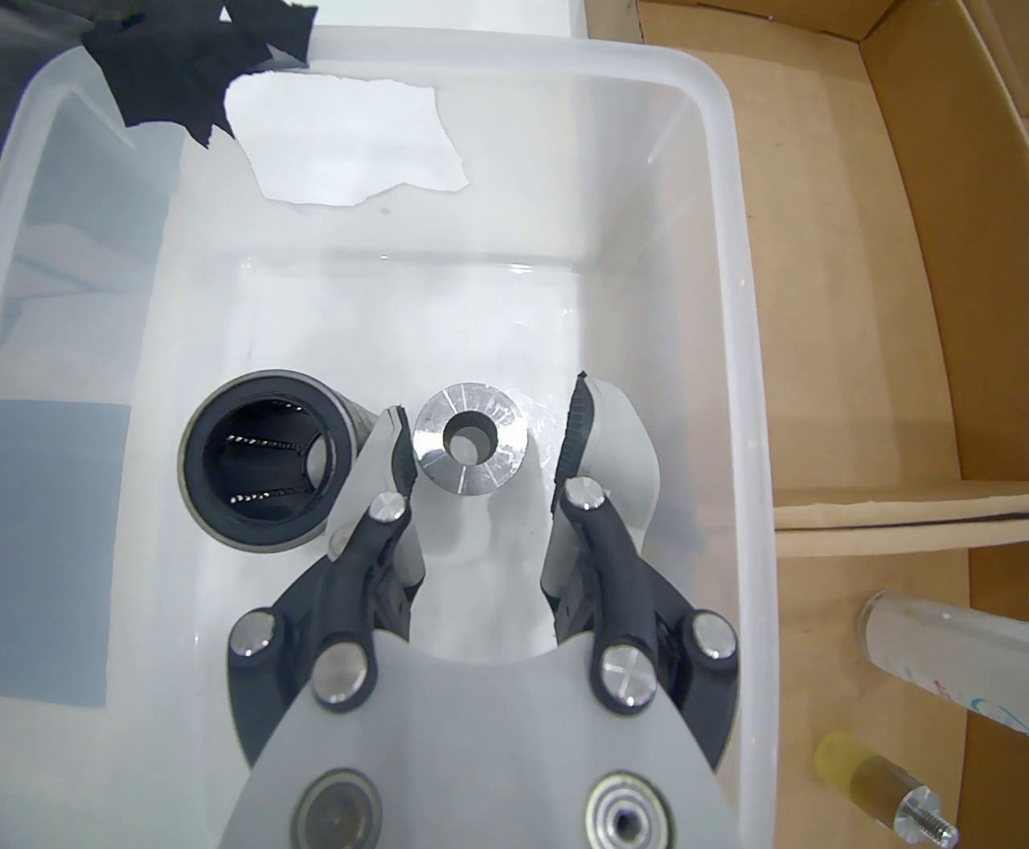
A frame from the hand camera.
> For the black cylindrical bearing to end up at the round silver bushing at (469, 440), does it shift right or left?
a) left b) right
b
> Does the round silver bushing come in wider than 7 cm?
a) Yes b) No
b
